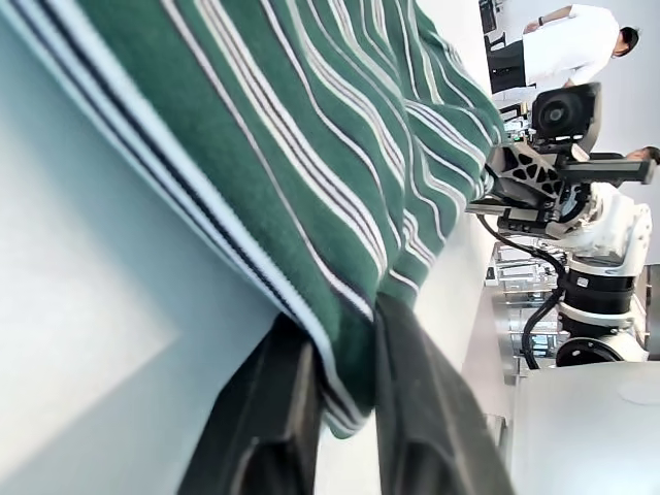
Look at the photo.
The distance between the lens and point 427,62 is 18.8 centimeters.
The distance between the lens and the cloth at 340,382 is 7.2 centimeters.
The distance between the lens and point 590,267 is 29.3 centimeters.
The distance between the lens and point 575,128 is 21.6 centimeters.
The distance between the lens and point 204,143 is 6.5 centimeters.
The distance between the lens and point 154,442 is 6.8 centimeters.
Straight-line distance, the cloth at 340,382 to point 427,62: 19.7 centimeters.
